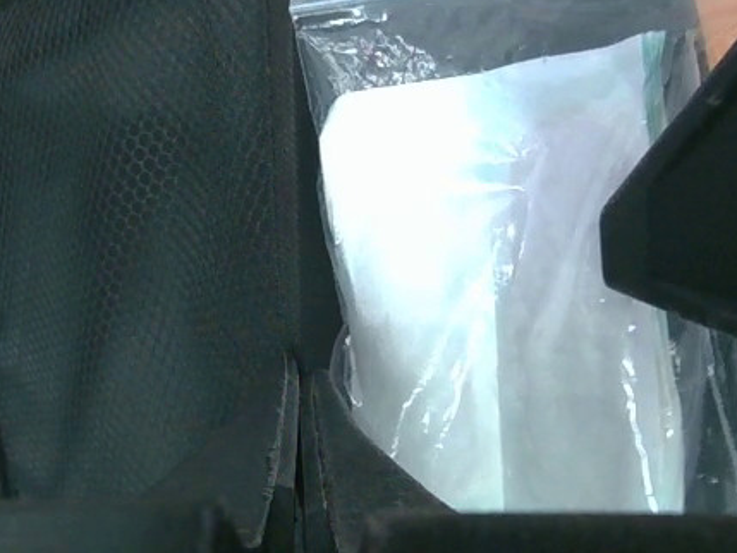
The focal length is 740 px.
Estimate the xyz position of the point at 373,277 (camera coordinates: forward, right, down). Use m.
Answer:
(0.142, 0.001, 0.000)

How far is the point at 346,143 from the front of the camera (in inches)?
5.61

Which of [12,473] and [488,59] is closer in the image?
[488,59]

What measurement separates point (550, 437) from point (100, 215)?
123 mm

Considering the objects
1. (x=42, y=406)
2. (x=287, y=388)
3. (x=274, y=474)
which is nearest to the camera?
(x=274, y=474)

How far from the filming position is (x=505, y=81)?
0.451 ft

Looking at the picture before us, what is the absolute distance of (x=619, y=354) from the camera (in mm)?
133

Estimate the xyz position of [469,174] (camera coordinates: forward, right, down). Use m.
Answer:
(0.139, 0.018, -0.019)

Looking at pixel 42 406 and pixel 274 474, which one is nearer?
pixel 274 474

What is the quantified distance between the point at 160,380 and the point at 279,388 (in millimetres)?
68

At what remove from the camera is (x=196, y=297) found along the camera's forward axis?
0.573 feet

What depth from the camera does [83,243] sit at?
0.19 meters

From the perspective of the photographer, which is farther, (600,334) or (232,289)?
(232,289)

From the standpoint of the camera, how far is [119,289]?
0.19m

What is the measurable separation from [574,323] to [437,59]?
5.6 cm

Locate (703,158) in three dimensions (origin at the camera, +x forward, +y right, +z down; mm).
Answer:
(87, 37, -13)

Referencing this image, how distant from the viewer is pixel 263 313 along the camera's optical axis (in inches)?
6.40

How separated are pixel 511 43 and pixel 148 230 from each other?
0.10 m

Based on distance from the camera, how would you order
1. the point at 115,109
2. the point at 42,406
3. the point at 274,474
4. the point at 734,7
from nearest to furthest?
the point at 274,474, the point at 115,109, the point at 42,406, the point at 734,7

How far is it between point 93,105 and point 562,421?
13.6cm

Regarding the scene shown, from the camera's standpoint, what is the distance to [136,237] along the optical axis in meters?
0.18

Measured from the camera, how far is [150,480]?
0.621 ft
